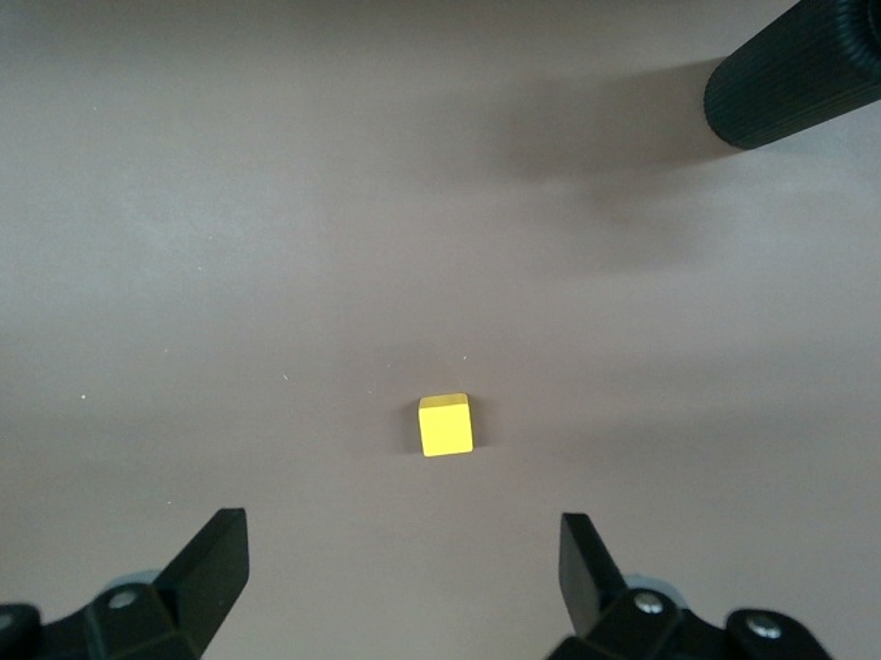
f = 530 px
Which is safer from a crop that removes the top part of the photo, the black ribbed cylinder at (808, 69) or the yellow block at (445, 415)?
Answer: the yellow block
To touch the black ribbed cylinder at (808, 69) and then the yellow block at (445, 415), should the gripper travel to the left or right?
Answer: left
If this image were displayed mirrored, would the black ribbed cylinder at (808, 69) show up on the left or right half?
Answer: left
